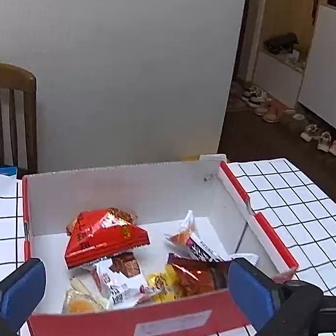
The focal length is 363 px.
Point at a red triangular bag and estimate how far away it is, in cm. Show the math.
Location: (104, 239)
Endpoints: (95, 210), (109, 257)
Apparent span = sqrt((109 - 95)^2 + (257 - 210)^2) = 49 px
Actual span: about 6.0 cm
Distance = focal length * actual span / apparent span = 363 * 6.0 / 49 = 44.4 cm
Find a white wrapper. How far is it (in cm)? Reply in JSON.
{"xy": [115, 281], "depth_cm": 40.5}
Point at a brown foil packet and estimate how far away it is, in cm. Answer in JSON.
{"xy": [198, 276], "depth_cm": 37.5}
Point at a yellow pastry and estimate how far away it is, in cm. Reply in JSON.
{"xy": [78, 302], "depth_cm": 37.5}
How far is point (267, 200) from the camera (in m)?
0.599
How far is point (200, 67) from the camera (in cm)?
128.5
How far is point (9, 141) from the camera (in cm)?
115.1
